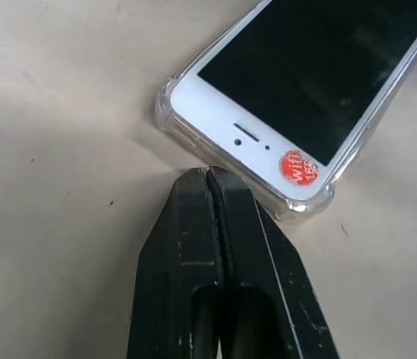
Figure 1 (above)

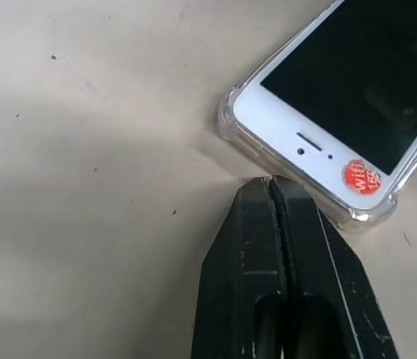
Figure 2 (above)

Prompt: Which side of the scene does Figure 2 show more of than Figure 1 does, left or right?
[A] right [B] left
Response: B

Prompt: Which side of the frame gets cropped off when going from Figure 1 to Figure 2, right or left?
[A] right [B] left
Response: A

